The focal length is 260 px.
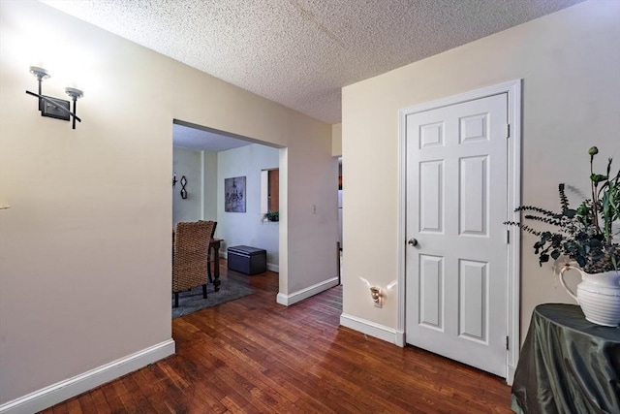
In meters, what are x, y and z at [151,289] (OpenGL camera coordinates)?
(-1.27, -0.66, -2.10)

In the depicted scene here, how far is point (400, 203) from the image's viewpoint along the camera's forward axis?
2320 mm

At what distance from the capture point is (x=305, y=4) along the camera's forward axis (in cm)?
161

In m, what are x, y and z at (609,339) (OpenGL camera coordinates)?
(1.24, -0.55, -1.08)

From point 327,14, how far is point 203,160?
501cm

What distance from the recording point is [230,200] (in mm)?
5949

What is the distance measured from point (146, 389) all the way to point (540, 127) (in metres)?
3.17

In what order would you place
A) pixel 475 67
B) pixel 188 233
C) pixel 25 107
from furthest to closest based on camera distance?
pixel 188 233 > pixel 475 67 > pixel 25 107

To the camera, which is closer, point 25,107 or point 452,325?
point 25,107

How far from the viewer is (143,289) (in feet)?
6.74

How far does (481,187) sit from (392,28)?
4.28 feet

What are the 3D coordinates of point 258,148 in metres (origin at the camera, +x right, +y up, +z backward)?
(-1.03, 1.16, -5.22)

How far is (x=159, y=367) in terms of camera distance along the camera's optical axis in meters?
2.02

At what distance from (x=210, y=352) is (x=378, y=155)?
2.30 m

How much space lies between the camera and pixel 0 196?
1467mm

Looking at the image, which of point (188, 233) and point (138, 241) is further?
point (188, 233)

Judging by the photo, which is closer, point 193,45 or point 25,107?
point 25,107

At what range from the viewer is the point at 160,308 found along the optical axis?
7.06 ft

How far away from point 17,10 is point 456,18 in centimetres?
269

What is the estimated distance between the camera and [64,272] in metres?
1.70

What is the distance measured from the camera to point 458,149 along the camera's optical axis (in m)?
2.02

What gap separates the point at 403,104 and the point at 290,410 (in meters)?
2.46

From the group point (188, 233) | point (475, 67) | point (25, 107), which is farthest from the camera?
point (188, 233)
